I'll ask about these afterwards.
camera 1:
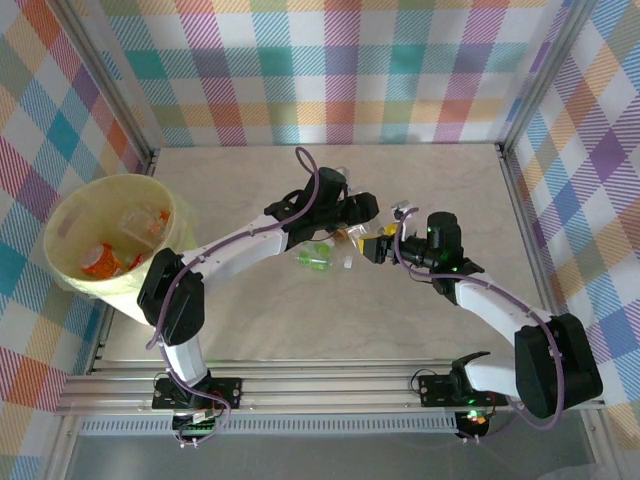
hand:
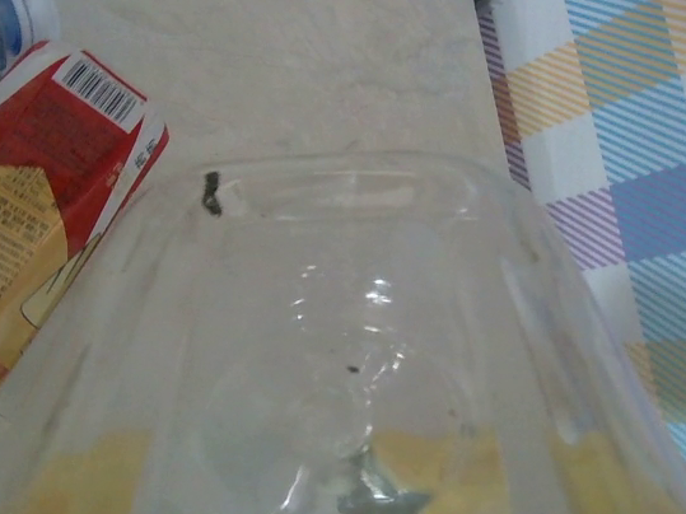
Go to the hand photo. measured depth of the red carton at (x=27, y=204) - 184 mm
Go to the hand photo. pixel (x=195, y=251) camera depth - 290 mm
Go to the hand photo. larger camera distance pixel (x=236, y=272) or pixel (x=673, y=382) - pixel (x=673, y=382)
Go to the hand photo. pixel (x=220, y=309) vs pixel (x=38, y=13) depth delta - 66 mm
